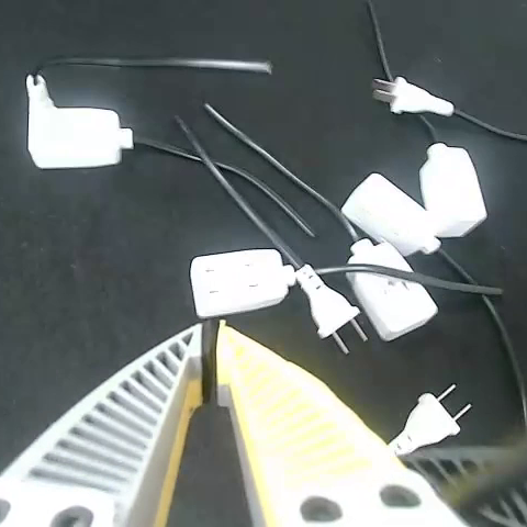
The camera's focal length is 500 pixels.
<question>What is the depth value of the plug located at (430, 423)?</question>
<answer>Roughly 0.263 metres from the viewpoint.</answer>
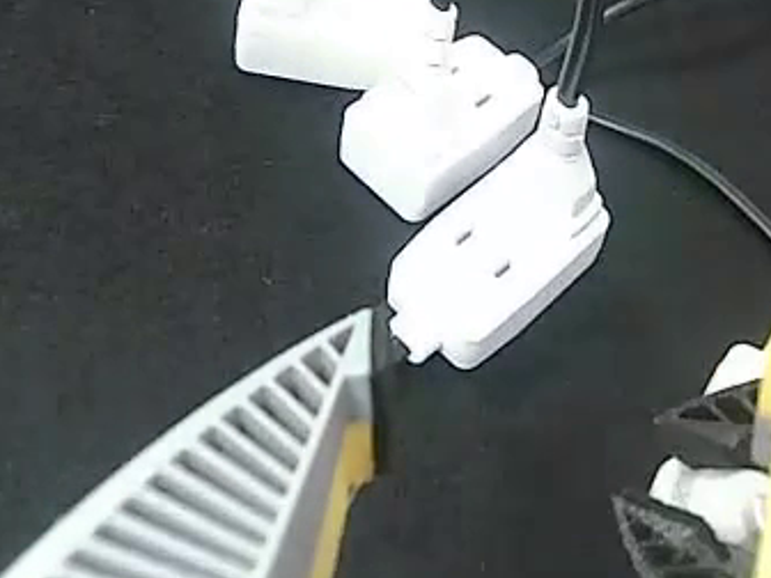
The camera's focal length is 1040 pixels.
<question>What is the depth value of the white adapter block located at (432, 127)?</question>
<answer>Roughly 0.248 metres from the viewpoint.</answer>
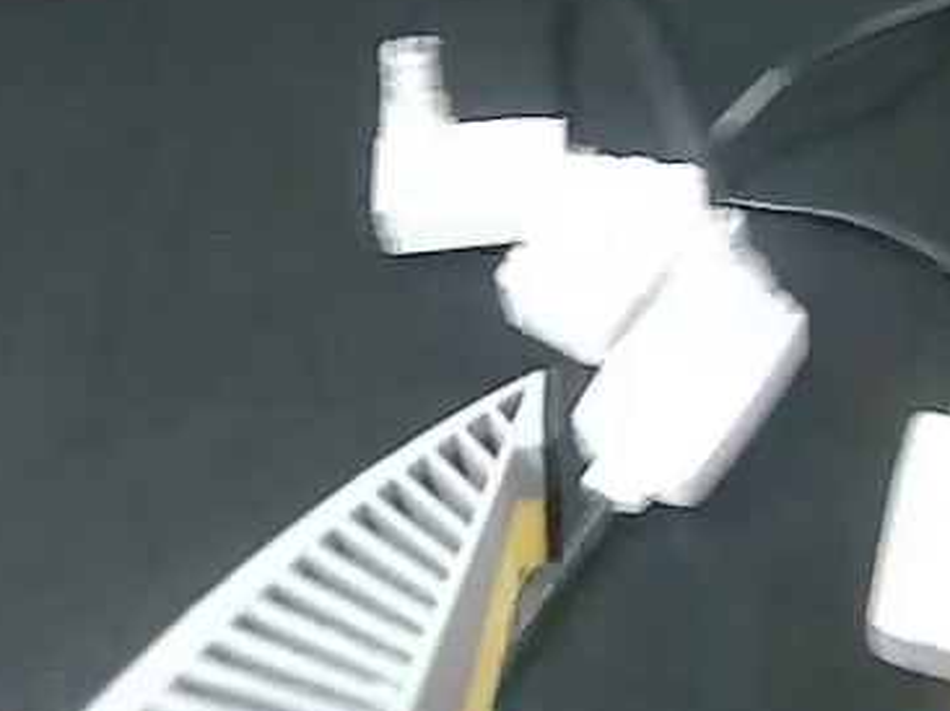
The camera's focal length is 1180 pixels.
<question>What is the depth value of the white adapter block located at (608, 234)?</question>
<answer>Roughly 0.275 metres from the viewpoint.</answer>
